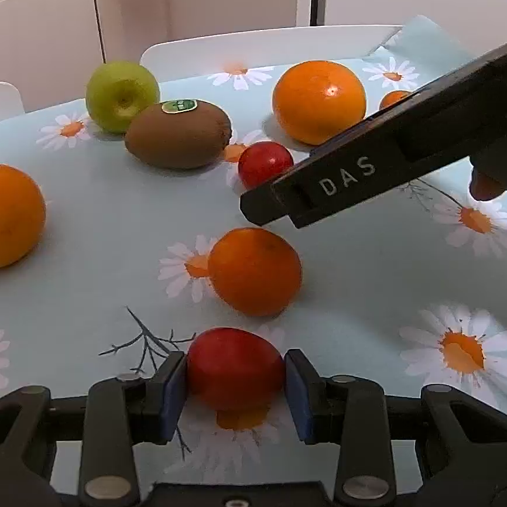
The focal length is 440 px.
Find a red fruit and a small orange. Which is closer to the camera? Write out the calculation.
Red fruit: pixel (235, 368), depth ≈ 13.5 cm
Small orange: pixel (254, 270), depth ≈ 16.9 cm
Comparison: 13.5 < 16.9
Answer: red fruit
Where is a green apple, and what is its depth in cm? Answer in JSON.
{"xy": [120, 88], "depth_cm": 26.6}
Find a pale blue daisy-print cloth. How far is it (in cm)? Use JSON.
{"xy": [423, 283], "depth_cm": 19.9}
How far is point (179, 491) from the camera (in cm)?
6.1
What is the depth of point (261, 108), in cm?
31.8
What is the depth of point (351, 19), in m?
0.433
